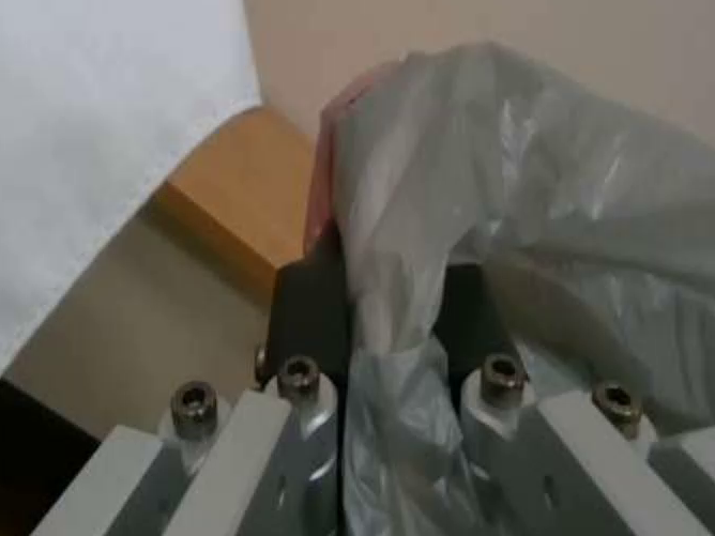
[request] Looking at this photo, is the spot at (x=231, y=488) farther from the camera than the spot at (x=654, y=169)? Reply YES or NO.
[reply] NO
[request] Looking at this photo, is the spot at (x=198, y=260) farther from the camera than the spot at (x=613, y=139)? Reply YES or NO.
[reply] YES
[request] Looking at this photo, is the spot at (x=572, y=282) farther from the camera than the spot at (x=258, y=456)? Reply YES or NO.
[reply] YES
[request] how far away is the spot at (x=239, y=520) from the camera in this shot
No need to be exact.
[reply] About 3 inches from the camera.
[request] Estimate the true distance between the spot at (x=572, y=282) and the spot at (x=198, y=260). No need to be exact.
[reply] About 9 inches.
